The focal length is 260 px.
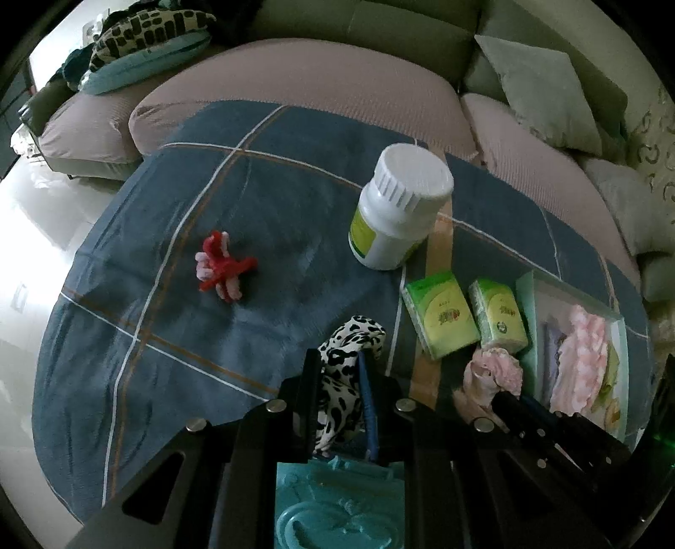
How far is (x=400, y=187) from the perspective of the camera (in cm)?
13.1

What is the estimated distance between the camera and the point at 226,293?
0.583 feet

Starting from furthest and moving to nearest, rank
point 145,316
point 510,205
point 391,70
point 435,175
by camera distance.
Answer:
1. point 391,70
2. point 510,205
3. point 145,316
4. point 435,175

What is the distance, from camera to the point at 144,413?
133mm

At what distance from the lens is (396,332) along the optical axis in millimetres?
192

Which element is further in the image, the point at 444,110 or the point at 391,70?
the point at 391,70

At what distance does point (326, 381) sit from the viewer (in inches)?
4.39

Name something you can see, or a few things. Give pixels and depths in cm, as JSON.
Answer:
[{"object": "red-pink pipe-cleaner toy", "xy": [222, 267], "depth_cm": 17.1}, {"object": "white bottle", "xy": [396, 210], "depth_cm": 14.6}, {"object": "blue plaid cloth", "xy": [220, 204], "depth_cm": 20.1}, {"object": "leopard-print scrunchie", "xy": [353, 341], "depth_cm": 12.8}]

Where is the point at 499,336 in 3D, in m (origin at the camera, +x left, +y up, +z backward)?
(-0.122, -0.035, -0.164)

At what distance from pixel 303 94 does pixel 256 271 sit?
330 mm

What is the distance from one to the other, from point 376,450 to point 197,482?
0.170 feet

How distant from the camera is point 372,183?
15.4 cm

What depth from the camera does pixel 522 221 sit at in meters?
0.269

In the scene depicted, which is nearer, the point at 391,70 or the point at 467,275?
the point at 467,275

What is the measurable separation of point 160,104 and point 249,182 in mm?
412

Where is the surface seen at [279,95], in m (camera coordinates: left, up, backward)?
(0.091, 0.312, -0.321)

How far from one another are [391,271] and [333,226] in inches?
2.49

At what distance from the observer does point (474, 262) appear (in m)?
0.224
